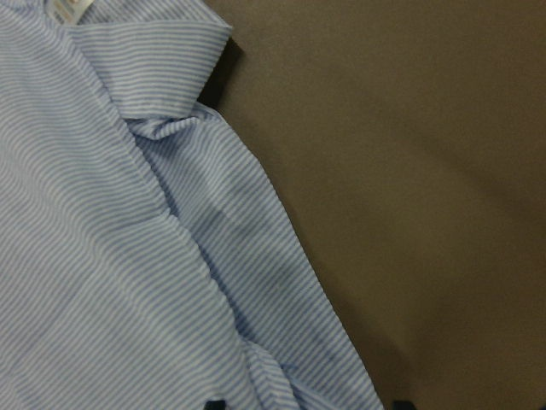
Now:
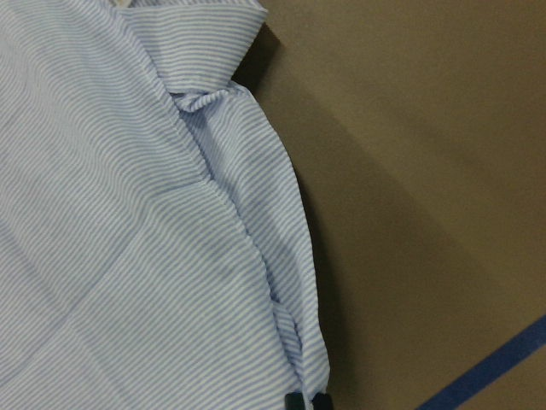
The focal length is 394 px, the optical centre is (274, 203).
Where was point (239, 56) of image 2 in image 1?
[204, 77]
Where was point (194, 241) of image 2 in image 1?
[151, 289]
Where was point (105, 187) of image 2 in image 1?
[51, 226]
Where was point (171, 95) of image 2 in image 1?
[127, 120]
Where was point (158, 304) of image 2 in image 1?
[109, 363]
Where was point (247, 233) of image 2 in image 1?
[212, 277]
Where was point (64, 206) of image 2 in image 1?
[5, 247]
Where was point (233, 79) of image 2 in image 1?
[198, 100]
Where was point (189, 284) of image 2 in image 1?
[146, 339]
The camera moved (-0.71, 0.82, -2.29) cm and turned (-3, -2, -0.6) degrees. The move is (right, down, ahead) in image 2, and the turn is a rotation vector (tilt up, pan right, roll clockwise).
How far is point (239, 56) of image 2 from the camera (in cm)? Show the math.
Same point in image 1: (204, 77)
Lens distortion: small
Corrected for the turn = (204, 77) rotated by (3, 2, 0.6) degrees = (218, 54)
Shift in x = 218 − 239 = -21 px
Pixels from centre = 218 − 274 = -56 px
Depth = (focal length × move right − pixels from centre × move ahead) / shift = (394 × (-0.71) − (-56) × (-2.29)) / (-21) = (-279.74 − 128.24) / (-21) = -407.98 / (-21) = 19.4 cm
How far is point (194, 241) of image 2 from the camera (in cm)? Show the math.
Same point in image 1: (151, 289)
Lens distortion: small
Corrected for the turn = (151, 289) rotated by (3, 2, 0.6) degrees = (166, 266)
Shift in x = 166 − 194 = -28 px
Pixels from centre = 166 − 274 = -108 px
Depth = (focal length × move right − pixels from centre × move ahead) / shift = (394 × (-0.71) − (-108) × (-2.29)) / (-28) = (-279.74 − 247.32) / (-28) = -527.06 / (-28) = 18.8 cm
